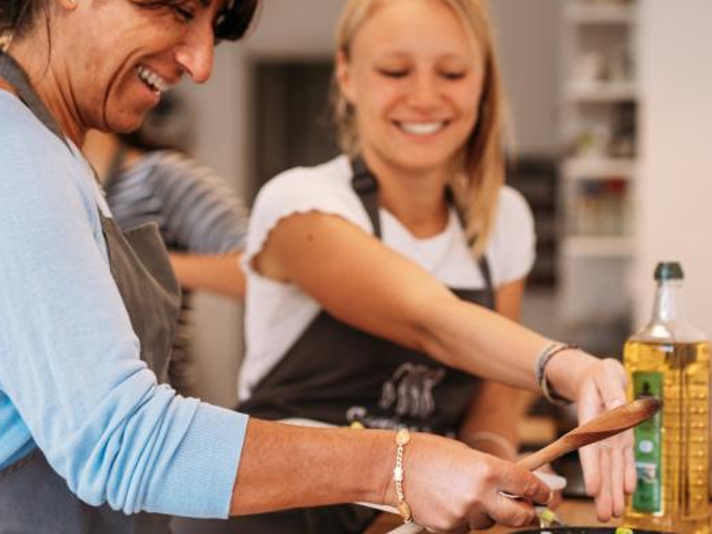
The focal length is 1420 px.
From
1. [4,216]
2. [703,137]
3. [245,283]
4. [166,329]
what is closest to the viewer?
[4,216]

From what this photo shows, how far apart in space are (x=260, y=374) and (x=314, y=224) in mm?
307

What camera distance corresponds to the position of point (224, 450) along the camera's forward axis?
128 centimetres

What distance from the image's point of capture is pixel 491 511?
136 centimetres

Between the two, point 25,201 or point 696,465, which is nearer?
point 25,201

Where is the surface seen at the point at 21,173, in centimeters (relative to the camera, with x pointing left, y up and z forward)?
(30, 8, 127)

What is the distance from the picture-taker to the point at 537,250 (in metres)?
8.11

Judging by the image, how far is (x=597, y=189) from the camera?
20.6ft

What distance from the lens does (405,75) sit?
2.19m

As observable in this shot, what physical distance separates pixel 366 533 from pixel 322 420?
37 centimetres

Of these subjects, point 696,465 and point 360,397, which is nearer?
point 696,465

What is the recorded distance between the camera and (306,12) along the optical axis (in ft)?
26.8

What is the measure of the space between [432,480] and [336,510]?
0.76 metres

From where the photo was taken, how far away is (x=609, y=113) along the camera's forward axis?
636cm

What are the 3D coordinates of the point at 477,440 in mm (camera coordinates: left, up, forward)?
(-191, -273, 2236)

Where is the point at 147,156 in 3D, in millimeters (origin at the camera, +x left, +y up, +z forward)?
(431, 227, 2940)

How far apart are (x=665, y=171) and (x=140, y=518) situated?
13.8ft

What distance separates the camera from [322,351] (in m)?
2.15

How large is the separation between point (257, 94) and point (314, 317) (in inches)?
251

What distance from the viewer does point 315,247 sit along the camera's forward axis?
6.61ft

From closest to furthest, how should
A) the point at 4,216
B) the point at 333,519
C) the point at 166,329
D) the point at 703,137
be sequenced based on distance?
the point at 4,216 → the point at 166,329 → the point at 333,519 → the point at 703,137

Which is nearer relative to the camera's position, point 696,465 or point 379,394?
point 696,465

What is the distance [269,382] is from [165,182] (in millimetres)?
833
